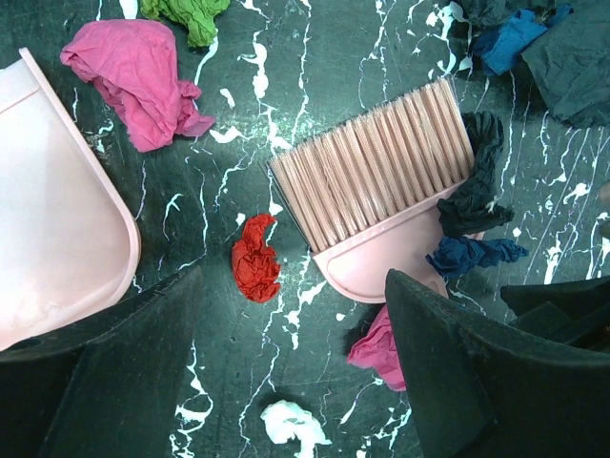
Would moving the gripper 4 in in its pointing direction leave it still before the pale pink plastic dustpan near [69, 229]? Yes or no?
No.

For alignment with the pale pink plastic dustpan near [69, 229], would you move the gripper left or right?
left

